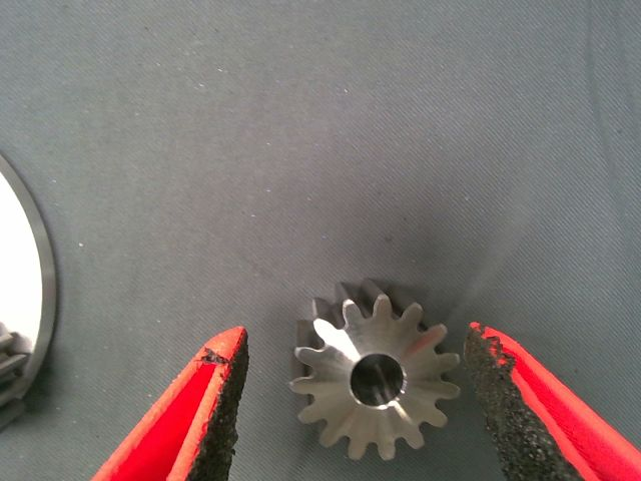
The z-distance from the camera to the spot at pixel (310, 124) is 14 cm.
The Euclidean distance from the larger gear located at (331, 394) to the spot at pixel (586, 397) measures 11 cm.
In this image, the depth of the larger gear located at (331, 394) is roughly 11 cm.
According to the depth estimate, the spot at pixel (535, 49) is 14 cm from the camera.
